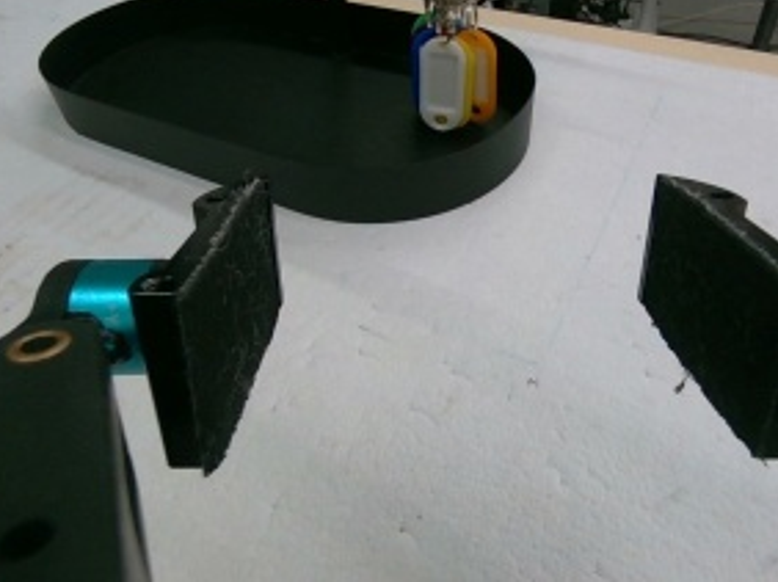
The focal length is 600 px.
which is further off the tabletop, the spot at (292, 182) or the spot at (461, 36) The spot at (461, 36)
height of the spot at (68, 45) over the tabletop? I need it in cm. 2.3 centimeters
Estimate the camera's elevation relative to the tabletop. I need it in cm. 17.1 centimeters
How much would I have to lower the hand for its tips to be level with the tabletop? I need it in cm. 8.9 centimeters
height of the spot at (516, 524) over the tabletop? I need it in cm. 0.0 centimeters
